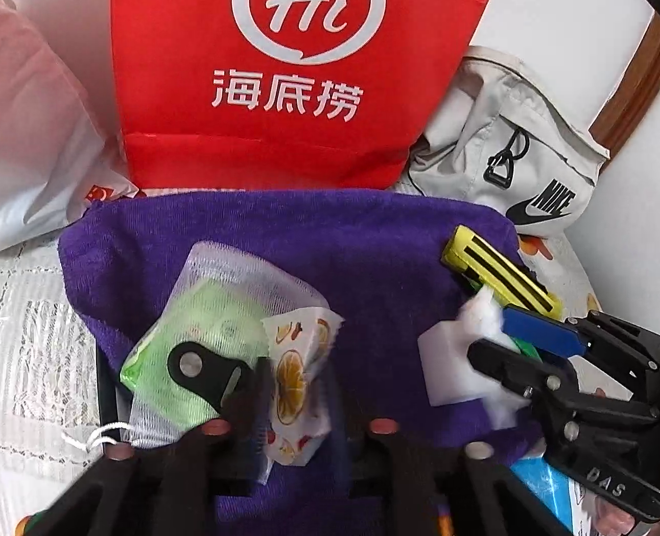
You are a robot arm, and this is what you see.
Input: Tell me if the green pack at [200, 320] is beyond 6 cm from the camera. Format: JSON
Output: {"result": true}
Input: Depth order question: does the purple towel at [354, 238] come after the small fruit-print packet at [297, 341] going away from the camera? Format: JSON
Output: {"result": true}
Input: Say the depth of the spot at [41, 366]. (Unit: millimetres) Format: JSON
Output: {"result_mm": 117}
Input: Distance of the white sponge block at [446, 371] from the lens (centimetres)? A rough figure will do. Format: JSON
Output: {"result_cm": 18}
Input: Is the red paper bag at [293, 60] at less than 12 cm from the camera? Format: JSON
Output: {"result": false}
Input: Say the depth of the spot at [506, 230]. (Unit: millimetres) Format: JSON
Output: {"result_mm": 275}
